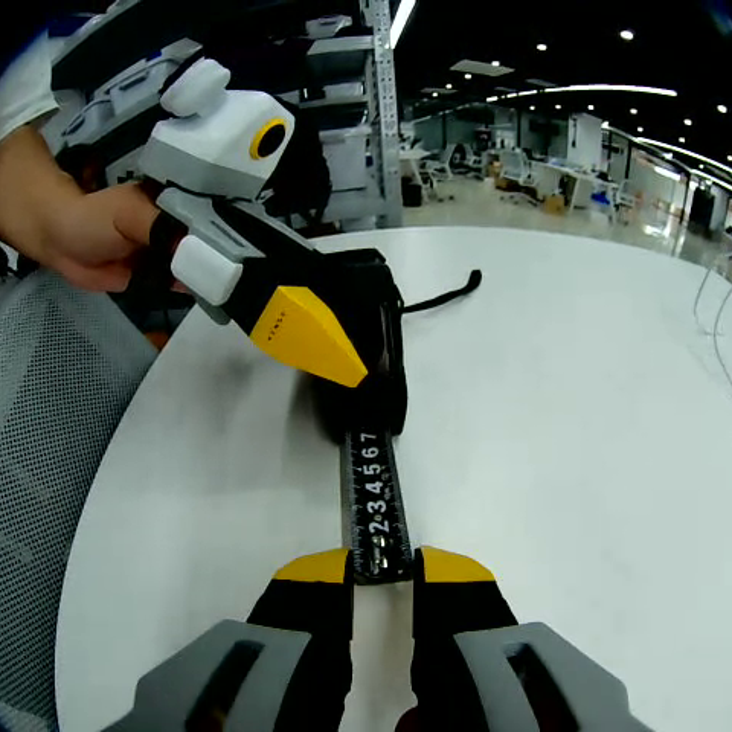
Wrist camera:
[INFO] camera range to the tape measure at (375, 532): 115mm.
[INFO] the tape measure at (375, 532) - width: 23mm.
